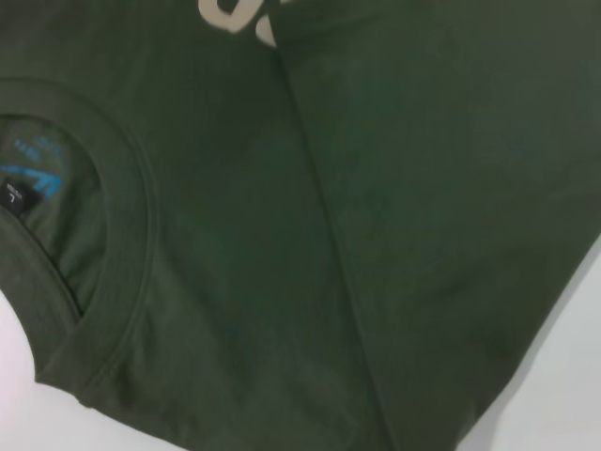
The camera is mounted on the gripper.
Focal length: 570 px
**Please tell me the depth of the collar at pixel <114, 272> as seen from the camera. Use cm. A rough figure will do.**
~28 cm

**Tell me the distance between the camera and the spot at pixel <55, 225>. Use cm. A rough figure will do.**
~29 cm

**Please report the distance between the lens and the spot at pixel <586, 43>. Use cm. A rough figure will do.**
~26 cm

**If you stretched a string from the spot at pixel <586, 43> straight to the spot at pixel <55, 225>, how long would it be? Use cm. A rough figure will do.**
~27 cm

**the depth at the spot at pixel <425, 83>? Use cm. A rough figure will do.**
~27 cm

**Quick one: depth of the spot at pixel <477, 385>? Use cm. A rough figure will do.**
~24 cm

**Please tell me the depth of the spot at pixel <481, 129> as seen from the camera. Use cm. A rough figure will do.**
~26 cm

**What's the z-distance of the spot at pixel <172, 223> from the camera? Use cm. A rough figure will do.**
~28 cm

